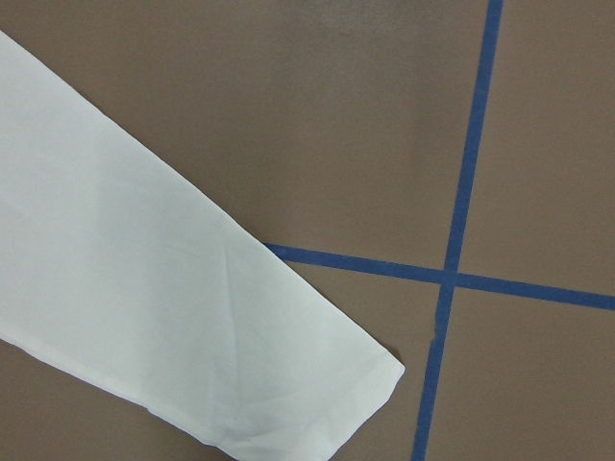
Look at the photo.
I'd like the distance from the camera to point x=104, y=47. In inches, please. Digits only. 12.0
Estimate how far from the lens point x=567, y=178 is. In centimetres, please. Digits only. 30.7
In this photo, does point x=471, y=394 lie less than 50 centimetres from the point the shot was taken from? yes
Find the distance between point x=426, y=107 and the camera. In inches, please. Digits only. 12.0
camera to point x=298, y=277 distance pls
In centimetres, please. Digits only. 31.1
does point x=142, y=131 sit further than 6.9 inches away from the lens yes
